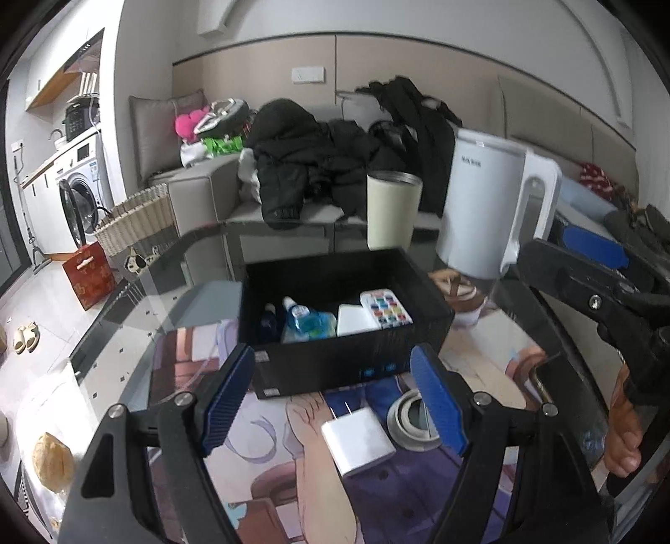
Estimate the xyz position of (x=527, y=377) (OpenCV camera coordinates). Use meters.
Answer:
(0.215, 0.109, 0.208)

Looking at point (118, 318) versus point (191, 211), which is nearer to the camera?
point (118, 318)

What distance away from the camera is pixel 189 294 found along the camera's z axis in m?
0.34

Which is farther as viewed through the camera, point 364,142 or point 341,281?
point 364,142

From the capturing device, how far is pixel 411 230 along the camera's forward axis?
38.6cm

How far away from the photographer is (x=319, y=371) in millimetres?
195

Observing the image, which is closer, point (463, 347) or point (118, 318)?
point (463, 347)

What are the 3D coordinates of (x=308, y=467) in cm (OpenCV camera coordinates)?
(-1.9, 14.4, 15.7)

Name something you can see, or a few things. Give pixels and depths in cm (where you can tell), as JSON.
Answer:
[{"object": "printed mat", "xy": [293, 494], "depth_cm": 13.7}, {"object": "white block", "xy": [354, 320], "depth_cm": 25.4}, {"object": "blue bottle", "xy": [308, 322], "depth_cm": 24.3}, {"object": "black box", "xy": [348, 356], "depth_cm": 19.2}, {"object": "glass counter", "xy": [138, 318]}, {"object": "white charger", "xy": [358, 442], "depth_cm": 15.3}]

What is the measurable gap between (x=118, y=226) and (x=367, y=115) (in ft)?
3.64

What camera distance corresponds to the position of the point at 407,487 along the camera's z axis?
5.48 inches

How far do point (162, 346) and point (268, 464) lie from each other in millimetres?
187

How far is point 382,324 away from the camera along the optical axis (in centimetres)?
24.3

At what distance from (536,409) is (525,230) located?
29.10 inches

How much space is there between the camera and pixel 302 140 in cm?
91.5

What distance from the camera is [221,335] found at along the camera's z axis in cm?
26.9

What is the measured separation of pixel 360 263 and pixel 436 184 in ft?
2.03

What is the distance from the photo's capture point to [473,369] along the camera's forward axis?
0.747 ft
